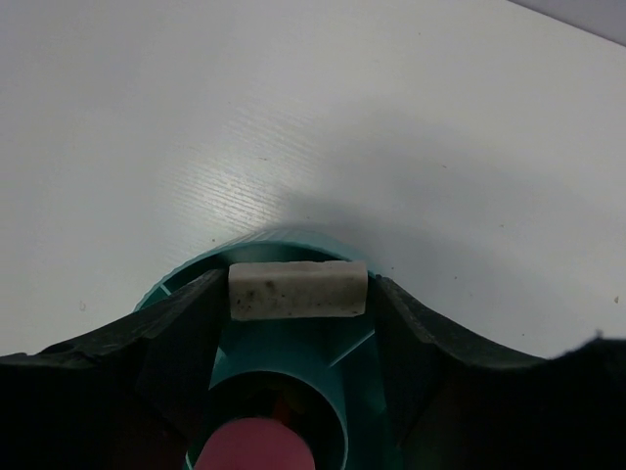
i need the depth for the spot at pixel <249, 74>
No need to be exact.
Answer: Looking through the camera, the spot at pixel <249, 74> is about 24 centimeters away.
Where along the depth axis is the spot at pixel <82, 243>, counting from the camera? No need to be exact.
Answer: In camera coordinates, the spot at pixel <82, 243> has a depth of 26 centimeters.
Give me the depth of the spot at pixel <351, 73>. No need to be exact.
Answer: Measured from the camera, the spot at pixel <351, 73> is 24 centimeters away.
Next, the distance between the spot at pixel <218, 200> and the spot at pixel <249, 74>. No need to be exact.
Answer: Between the spot at pixel <218, 200> and the spot at pixel <249, 74>, the distance is 8 centimeters.
